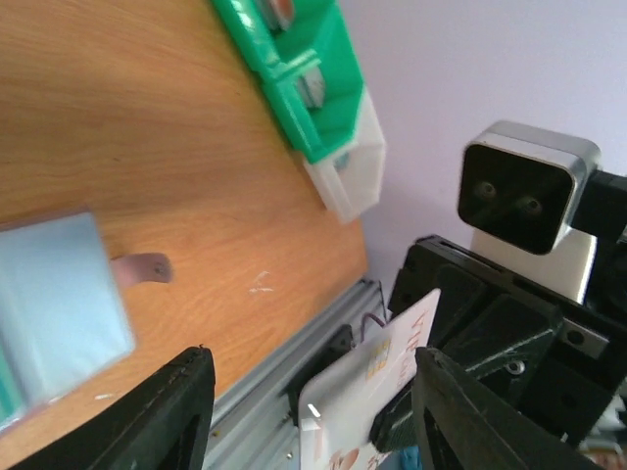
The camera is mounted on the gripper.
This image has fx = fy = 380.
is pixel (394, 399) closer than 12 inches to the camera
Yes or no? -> Yes.
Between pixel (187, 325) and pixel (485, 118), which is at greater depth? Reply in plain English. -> I'd go with pixel (485, 118).
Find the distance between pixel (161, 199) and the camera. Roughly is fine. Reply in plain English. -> I'd estimate 12 inches.
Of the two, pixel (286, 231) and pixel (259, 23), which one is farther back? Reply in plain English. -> Probably pixel (286, 231).
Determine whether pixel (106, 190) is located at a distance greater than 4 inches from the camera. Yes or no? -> Yes.
